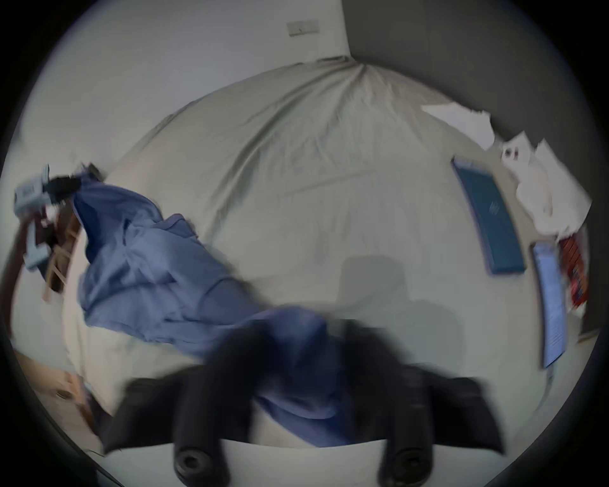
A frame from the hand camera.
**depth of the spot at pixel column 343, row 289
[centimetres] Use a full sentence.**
The spot at pixel column 343, row 289 has a depth from the camera of 13.2 centimeters.

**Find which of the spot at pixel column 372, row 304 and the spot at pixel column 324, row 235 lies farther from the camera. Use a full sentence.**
Given the spot at pixel column 372, row 304 and the spot at pixel column 324, row 235, the farther one from the lens is the spot at pixel column 324, row 235.

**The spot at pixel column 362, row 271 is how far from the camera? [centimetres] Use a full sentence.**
Measured from the camera, the spot at pixel column 362, row 271 is 13.4 centimeters away.

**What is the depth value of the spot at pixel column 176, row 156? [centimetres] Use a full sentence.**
From where the picture was taken, the spot at pixel column 176, row 156 is about 30.5 centimeters away.

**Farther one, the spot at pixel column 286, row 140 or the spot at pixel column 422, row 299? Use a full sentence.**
Of the two, the spot at pixel column 286, row 140 and the spot at pixel column 422, row 299, the farther is the spot at pixel column 286, row 140.

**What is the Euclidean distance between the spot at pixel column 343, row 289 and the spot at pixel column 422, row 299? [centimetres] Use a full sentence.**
From the spot at pixel column 343, row 289 to the spot at pixel column 422, row 299 it is 6.4 centimeters.

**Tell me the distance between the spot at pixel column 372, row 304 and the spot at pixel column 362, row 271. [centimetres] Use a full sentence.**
From the spot at pixel column 372, row 304 to the spot at pixel column 362, row 271 it is 2.7 centimeters.

